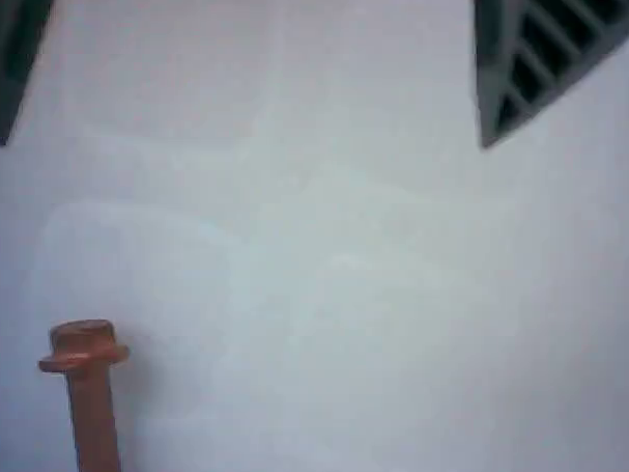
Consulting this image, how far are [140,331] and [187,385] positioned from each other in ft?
0.111

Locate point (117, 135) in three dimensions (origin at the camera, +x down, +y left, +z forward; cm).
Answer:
(-4.5, 8.8, 21.1)

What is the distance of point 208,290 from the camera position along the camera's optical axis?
0.221 m

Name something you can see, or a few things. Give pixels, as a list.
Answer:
- bolt (86,404)

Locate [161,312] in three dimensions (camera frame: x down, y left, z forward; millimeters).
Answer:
(36, 72, 219)

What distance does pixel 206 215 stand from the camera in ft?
0.716

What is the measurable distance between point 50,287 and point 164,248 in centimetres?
5.3

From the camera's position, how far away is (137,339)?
0.219m

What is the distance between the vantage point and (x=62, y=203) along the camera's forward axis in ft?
0.691

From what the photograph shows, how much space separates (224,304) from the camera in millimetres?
222

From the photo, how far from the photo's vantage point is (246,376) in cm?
22.6

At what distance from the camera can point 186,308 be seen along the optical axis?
22.0cm

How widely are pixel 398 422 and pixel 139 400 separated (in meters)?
0.127

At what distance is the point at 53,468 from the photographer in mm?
219

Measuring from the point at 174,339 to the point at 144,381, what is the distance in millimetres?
24
